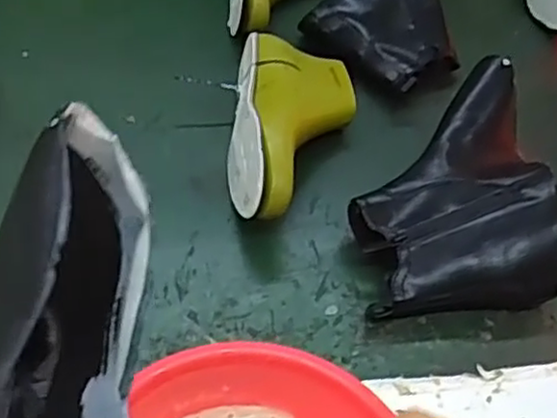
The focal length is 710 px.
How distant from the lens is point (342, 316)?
0.560m

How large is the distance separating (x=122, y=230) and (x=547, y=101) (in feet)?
1.977

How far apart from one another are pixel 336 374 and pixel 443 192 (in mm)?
244

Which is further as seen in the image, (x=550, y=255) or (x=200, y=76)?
(x=200, y=76)

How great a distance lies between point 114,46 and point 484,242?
0.429m

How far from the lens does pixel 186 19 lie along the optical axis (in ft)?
2.579

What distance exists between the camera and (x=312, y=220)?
24.66 inches

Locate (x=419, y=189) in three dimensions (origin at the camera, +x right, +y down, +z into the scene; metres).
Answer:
(0.118, -0.016, 0.600)

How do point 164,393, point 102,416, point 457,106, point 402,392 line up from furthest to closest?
point 457,106
point 402,392
point 164,393
point 102,416

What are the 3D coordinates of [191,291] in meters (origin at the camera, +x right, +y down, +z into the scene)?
(-0.069, 0.066, 0.567)

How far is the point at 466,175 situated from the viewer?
61.2 centimetres

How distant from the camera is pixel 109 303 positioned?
0.983ft

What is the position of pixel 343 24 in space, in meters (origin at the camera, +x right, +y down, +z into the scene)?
(0.070, -0.197, 0.764)

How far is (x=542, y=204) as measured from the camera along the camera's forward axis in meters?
0.567

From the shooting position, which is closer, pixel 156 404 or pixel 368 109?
pixel 156 404

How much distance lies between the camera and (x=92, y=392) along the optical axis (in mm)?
294

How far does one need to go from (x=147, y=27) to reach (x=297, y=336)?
0.398 meters

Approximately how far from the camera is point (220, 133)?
69.4 cm

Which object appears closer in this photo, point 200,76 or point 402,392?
point 402,392

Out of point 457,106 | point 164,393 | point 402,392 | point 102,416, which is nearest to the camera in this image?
point 102,416

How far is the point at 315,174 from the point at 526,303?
21.7 cm

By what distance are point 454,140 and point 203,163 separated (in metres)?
0.230

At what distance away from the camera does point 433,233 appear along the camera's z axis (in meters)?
0.567
